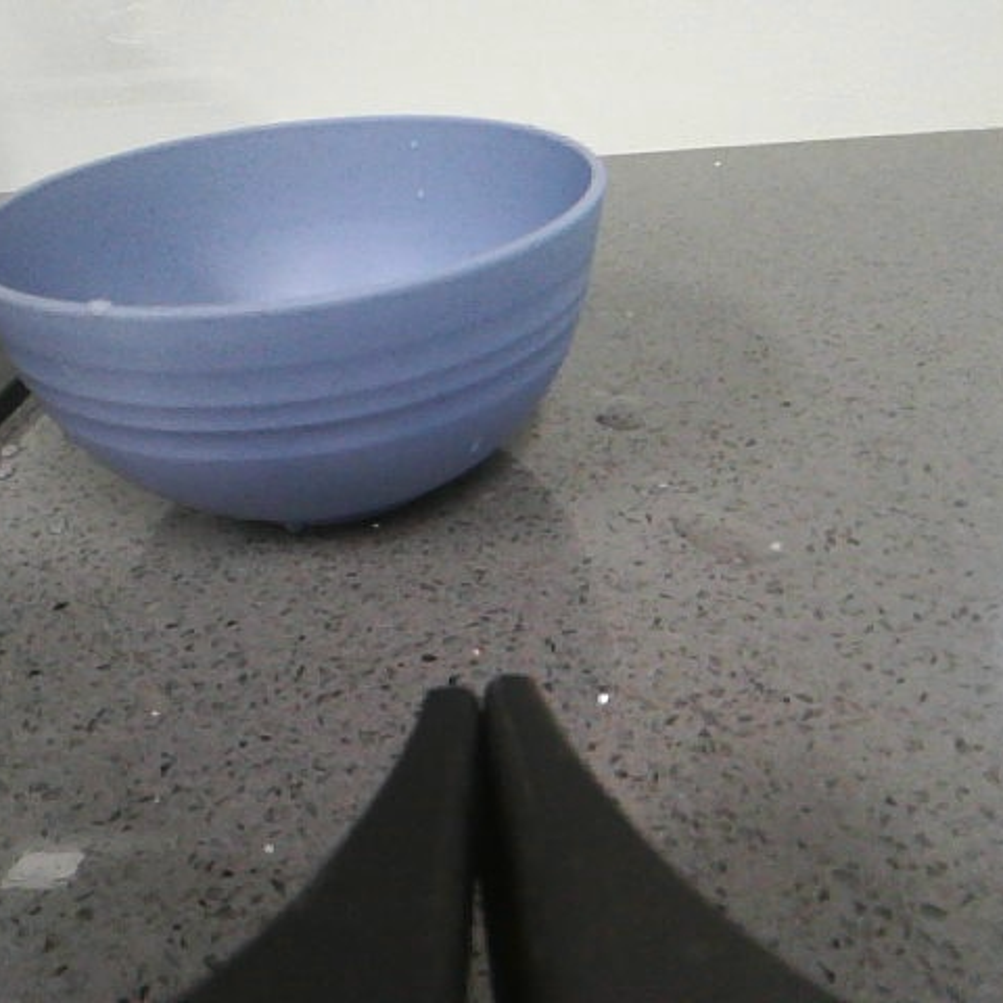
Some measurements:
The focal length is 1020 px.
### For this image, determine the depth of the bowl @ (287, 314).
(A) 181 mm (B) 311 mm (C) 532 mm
A

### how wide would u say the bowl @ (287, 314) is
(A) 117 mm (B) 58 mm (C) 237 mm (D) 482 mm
A

